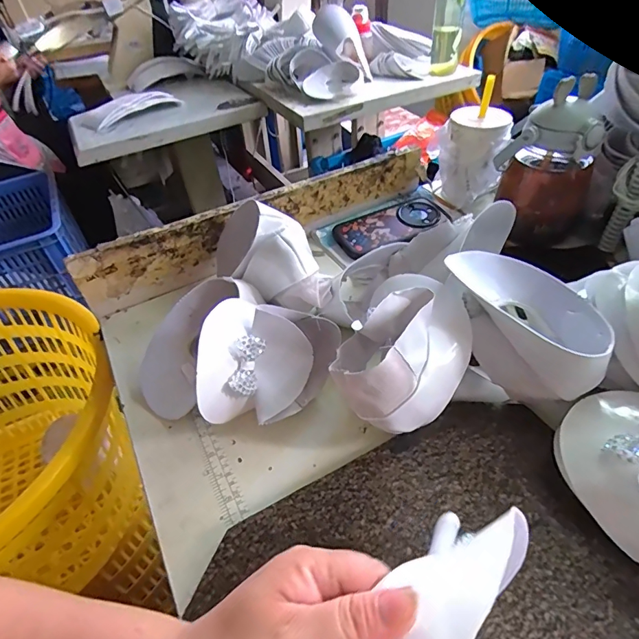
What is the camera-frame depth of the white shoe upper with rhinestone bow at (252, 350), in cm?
44.3
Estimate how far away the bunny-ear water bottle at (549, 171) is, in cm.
57.3
